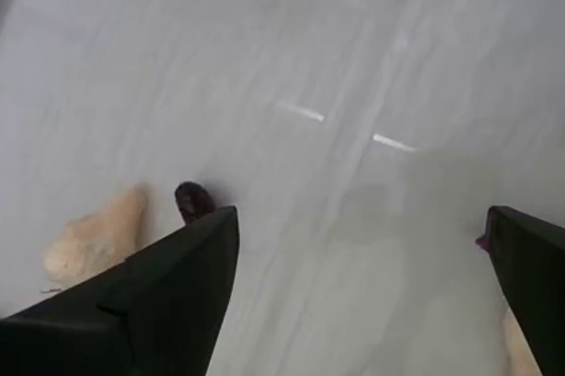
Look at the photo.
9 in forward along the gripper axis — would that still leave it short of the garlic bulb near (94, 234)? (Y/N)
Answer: N
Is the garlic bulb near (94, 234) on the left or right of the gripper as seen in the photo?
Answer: Pretty sure it's left.
